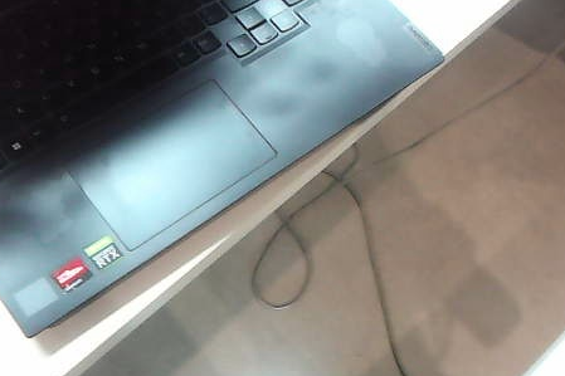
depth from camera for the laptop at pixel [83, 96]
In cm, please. 39.2 cm, roughly.
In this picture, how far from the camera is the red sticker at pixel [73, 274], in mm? It's roughly 346 mm from the lens.
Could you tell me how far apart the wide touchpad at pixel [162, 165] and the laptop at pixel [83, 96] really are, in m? I'd say 0.075 m.
